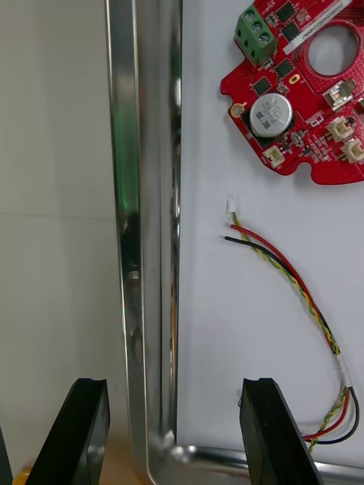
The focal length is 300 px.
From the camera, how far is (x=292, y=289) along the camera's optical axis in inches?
6.39

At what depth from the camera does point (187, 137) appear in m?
0.14

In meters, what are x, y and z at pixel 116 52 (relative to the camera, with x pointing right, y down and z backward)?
(-0.022, -0.070, -0.109)

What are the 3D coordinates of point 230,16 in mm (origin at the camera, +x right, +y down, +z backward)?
(23, -95, -125)

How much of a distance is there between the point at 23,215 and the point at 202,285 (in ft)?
0.37

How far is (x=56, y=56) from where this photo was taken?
0.470 feet

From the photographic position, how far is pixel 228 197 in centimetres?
15.1

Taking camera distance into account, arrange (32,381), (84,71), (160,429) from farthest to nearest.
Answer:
(32,381)
(160,429)
(84,71)

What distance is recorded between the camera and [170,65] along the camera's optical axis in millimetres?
128

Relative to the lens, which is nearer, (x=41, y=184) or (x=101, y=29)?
(x=101, y=29)

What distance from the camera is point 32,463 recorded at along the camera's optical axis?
252 millimetres

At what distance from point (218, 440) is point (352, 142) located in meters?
0.20

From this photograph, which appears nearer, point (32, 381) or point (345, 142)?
point (345, 142)

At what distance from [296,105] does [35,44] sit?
0.412 ft

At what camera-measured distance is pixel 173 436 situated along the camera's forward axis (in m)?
0.21

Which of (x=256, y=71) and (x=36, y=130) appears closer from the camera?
(x=256, y=71)

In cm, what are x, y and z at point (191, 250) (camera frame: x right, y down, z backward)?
(0.9, 0.4, -16.3)

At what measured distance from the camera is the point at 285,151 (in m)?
0.13

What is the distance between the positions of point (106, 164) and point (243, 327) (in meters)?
0.12

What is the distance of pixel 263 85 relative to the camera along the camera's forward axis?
126 millimetres

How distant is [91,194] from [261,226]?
9.2cm

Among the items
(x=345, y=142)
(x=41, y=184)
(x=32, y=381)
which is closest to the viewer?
(x=345, y=142)

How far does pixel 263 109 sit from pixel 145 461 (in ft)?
0.69
